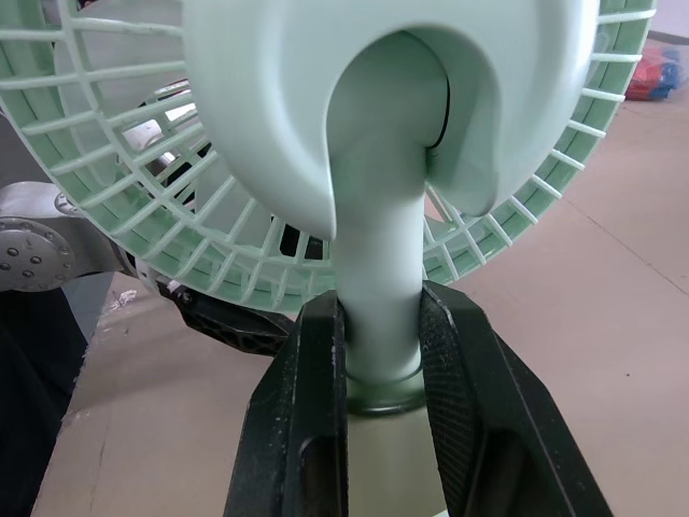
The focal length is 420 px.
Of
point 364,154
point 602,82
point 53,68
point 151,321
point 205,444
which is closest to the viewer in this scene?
point 364,154

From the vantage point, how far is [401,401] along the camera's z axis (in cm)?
9.1

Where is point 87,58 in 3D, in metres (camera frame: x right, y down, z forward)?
(-0.052, -0.040, 0.084)

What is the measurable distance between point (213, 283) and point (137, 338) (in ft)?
0.736

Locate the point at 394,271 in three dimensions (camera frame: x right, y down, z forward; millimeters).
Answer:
(9, 2, 79)

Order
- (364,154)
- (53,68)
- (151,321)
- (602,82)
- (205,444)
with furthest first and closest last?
(151,321)
(205,444)
(602,82)
(53,68)
(364,154)

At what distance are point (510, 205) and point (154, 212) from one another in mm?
92

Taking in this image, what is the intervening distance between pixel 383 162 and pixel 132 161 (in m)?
0.060

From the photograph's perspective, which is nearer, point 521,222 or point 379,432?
point 379,432

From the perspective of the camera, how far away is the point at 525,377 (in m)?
0.065

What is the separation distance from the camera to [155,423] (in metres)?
0.235

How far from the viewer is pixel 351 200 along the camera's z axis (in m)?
0.069

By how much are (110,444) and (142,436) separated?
0.059ft

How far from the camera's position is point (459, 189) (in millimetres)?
64

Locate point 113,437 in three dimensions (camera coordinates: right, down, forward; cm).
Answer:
(-12.9, 9.9, 23.2)

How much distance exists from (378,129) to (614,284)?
274 mm

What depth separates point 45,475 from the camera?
220 mm

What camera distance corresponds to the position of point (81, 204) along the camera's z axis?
0.302ft

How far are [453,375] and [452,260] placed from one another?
0.056 m

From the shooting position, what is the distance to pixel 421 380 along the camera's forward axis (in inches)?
3.67

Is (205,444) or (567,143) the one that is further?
(205,444)

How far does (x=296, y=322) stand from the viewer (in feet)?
0.248

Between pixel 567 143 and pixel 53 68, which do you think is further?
pixel 567 143
